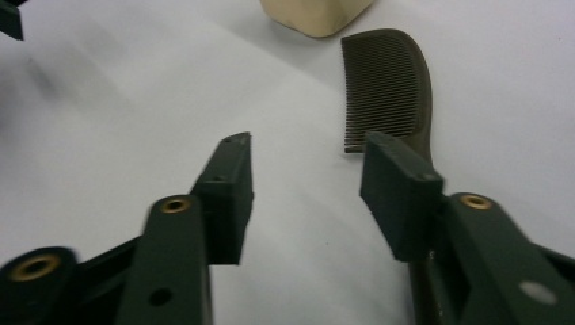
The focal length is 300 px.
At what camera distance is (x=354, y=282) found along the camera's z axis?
0.141m

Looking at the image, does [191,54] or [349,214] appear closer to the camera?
[349,214]

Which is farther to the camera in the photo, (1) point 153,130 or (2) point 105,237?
(1) point 153,130

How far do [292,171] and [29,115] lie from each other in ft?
0.875

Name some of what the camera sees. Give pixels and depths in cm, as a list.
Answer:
- comb (387, 87): 18.5 cm

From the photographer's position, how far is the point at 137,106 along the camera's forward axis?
0.244m

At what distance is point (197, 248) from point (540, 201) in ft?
0.526

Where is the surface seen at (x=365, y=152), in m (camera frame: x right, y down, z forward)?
(0.027, -0.003, 0.103)

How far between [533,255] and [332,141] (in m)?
0.131

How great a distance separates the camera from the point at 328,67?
214mm

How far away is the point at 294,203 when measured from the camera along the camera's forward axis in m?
0.168

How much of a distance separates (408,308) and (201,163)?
146 mm

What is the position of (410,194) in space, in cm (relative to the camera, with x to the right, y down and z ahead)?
(3.2, 0.8, 7.6)

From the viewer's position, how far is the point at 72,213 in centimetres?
20.4

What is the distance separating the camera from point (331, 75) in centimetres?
21.0

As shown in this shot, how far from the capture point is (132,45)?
0.291 meters

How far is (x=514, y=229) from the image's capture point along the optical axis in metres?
0.064

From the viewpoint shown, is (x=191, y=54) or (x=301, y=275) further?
(x=191, y=54)
